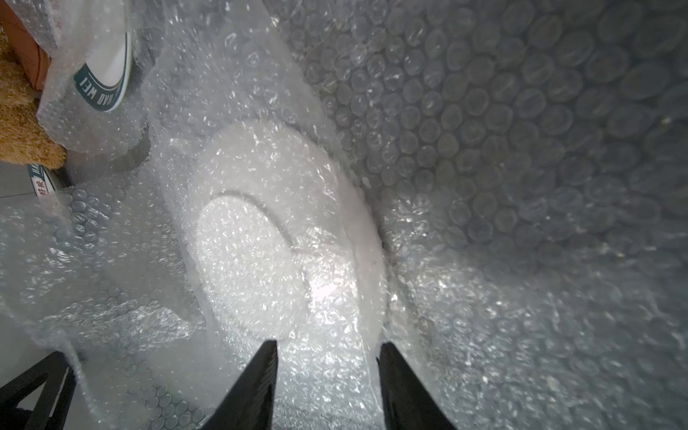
Question: Which is nearest the camera out of the point at [404, 276] and the point at [578, 131]?
a) the point at [404, 276]
b) the point at [578, 131]
Answer: b

Question: Along the viewing direction, how far away is the point at [591, 209]?
a) 0.168 metres
b) 0.090 metres
Answer: b

Question: Using depth, how far is the point at [404, 276] from the point at [578, 131]?
a) 0.092 metres
b) 0.131 metres
Answer: a

Question: i need the depth for the point at [401, 40]
a) 0.062 metres
b) 0.107 metres
Answer: b

Question: Say whether the point at [492, 72] sits closer to the lens than the point at [413, 143] does.
a) No
b) Yes
Answer: b

Question: So how far away from us is the point at [618, 415] in this picture?
a) 0.026 metres
b) 0.051 metres
c) 0.103 metres
Answer: c

